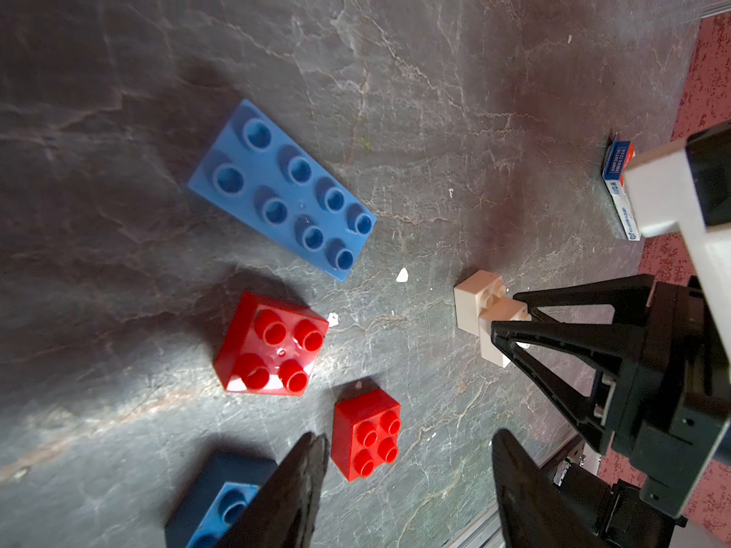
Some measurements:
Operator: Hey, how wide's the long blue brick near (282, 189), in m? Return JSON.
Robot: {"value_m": 0.030}
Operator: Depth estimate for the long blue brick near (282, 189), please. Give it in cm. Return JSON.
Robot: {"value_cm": 10.9}
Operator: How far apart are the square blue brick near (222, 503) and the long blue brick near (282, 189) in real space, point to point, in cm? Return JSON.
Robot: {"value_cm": 11.2}
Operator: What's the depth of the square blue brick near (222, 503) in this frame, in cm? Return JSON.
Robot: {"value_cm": 11.5}
